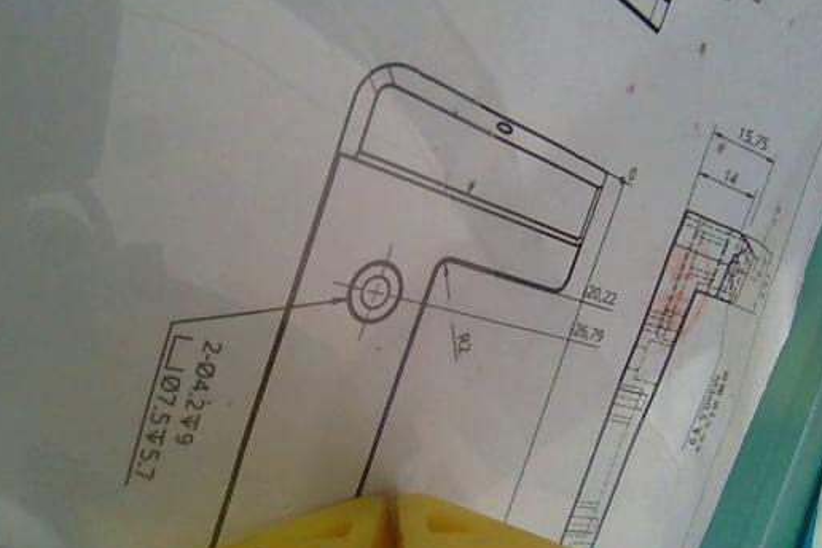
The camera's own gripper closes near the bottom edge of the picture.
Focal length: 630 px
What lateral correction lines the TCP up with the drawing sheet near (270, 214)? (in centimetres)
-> 1.3 cm to the left
